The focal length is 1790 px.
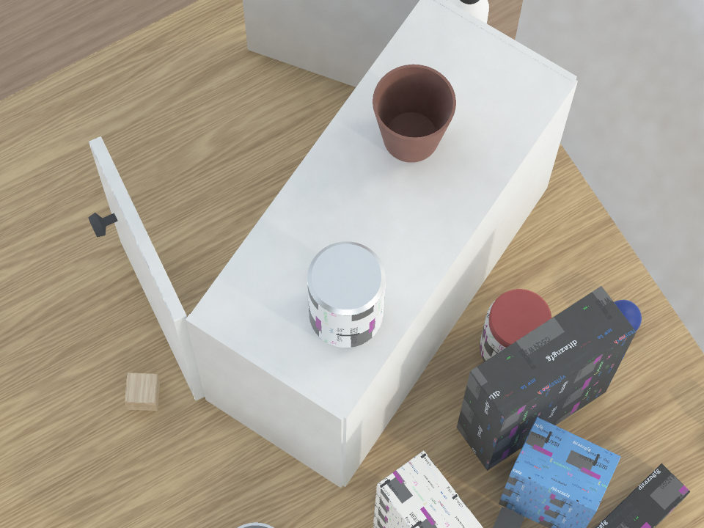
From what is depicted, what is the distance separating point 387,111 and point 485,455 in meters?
0.418

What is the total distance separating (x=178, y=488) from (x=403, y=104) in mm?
518

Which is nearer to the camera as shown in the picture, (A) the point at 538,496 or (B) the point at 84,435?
(A) the point at 538,496

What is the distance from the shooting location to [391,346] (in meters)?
1.772

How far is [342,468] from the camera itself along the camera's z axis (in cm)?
194.5

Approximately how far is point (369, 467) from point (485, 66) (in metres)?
0.480

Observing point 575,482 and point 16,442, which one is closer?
point 575,482

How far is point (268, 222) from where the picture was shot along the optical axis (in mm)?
1816

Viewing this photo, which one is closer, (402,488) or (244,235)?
(402,488)

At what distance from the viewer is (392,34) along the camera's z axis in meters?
2.028

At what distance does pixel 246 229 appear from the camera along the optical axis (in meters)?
2.128

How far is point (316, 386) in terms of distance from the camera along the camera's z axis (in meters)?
1.757

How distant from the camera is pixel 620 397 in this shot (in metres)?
2.060

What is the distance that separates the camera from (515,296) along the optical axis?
6.505 ft

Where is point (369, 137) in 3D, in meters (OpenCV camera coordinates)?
(0.018, -0.131, 1.850)

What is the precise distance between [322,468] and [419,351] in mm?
177

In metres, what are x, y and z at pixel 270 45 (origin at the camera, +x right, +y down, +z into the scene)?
(-0.099, -0.265, 2.172)
